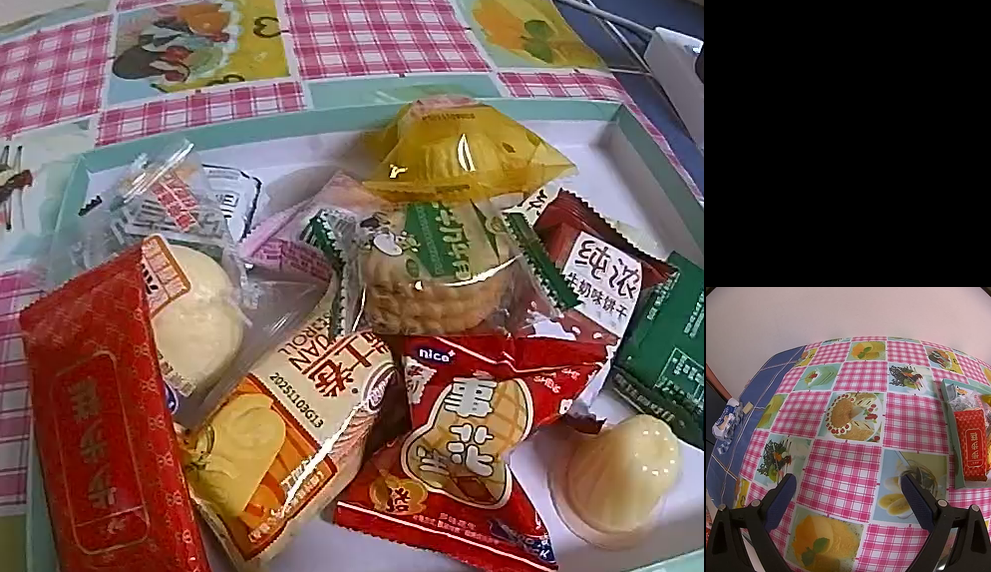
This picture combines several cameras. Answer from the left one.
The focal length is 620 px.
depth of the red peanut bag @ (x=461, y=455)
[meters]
Approximately 0.162 metres.
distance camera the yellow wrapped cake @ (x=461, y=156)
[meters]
Approximately 0.221 metres.
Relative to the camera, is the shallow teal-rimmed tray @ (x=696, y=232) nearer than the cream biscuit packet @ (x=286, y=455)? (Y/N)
N.
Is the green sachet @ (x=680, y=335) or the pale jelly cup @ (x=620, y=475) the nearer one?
The pale jelly cup.
